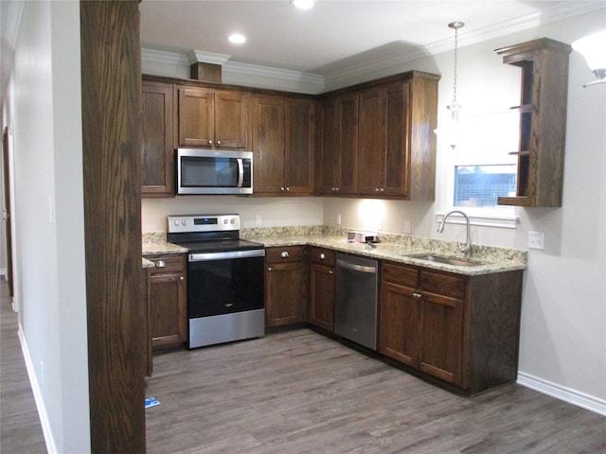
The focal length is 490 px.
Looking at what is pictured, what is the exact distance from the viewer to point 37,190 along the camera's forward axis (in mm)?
2635

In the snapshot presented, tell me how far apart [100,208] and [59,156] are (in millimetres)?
262

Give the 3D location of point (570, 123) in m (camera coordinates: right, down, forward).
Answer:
(1.80, -0.70, 3.31)

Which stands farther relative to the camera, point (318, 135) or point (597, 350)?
point (318, 135)

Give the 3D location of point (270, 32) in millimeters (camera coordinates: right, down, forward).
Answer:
(-264, -1575, 3977)

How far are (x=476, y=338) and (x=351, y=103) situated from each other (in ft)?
8.19

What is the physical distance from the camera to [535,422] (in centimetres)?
306

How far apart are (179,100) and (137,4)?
2.36m

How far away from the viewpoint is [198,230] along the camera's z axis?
4.85m

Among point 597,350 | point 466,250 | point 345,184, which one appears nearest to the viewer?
point 597,350

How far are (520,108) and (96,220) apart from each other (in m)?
2.79

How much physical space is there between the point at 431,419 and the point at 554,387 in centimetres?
102

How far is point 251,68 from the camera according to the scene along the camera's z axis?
16.8 ft

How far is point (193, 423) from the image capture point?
3.01m

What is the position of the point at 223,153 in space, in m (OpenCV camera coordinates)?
(-0.75, -0.70, 4.68)

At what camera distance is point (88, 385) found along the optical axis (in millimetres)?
2113

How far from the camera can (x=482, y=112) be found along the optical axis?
12.7 feet

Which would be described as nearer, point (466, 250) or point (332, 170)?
point (466, 250)

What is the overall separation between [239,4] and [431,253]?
2.49 metres

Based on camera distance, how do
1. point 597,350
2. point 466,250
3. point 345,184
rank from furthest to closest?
point 345,184 > point 466,250 > point 597,350

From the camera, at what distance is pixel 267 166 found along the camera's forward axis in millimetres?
5016

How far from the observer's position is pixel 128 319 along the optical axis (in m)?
2.18

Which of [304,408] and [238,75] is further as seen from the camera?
[238,75]
